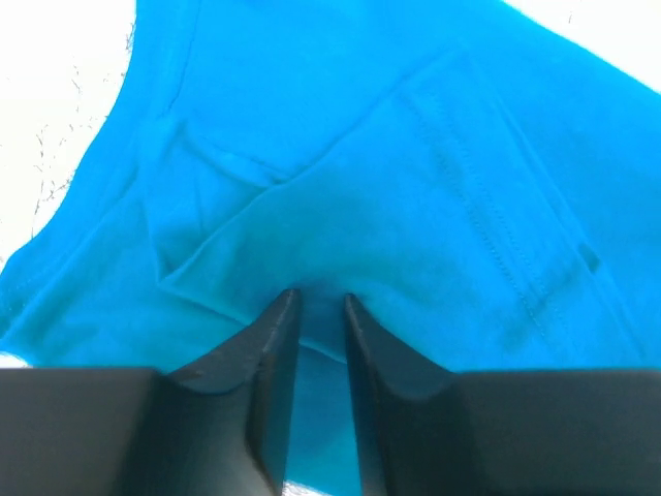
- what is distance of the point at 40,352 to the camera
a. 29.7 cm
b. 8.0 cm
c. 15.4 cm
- c.
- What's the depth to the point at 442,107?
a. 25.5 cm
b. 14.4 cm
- b.
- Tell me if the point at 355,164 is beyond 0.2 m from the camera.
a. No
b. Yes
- a.
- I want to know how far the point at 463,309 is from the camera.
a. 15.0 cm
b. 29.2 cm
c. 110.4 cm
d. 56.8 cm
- a.
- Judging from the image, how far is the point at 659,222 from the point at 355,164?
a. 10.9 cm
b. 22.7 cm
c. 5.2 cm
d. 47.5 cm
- a.
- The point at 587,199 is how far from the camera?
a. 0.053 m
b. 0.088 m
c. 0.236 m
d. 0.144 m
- d.
